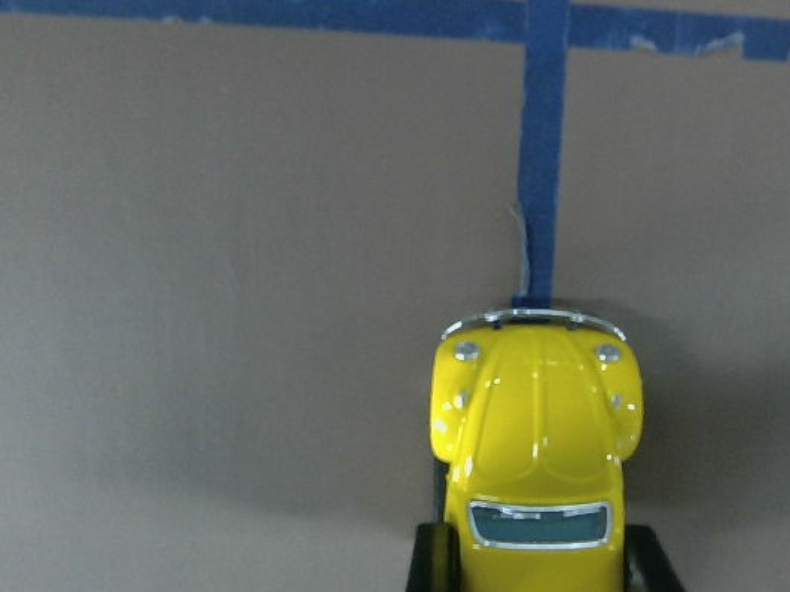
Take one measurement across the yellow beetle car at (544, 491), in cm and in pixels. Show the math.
Physical span: about 3.6 cm
Edges: (445, 491), (622, 491)
Span in the image = 622 - 445 = 177 px
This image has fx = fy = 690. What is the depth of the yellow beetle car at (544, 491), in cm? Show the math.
Depth = focal length * physical span / span in the image = 690 * 3.6 / 177 = 14.0 cm
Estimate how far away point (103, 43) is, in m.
0.159
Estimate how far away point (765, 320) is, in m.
0.172
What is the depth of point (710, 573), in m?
0.132
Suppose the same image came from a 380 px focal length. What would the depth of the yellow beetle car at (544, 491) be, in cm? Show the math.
Depth = focal length * physical span / span in the image = 380 * 3.6 / 177 = 7.7 cm
